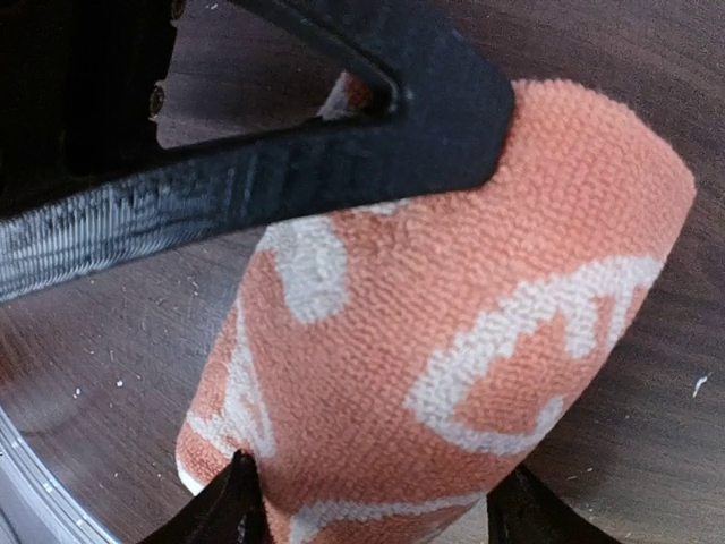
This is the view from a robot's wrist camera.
The left/right gap between the gripper fingers and the towel located at x=406, y=342 measures 4mm right.
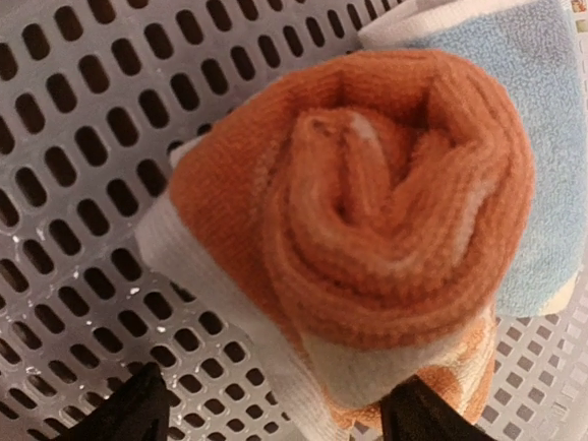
The left/right gap between the gripper fingers and the white perforated basket located at x=84, y=62 measures 49mm left.
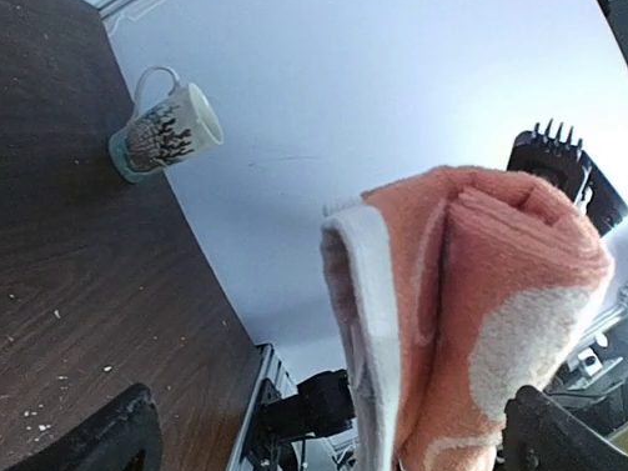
The left/right gap between the gripper fingers and the towel located at x=466, y=275 measures 38mm right.
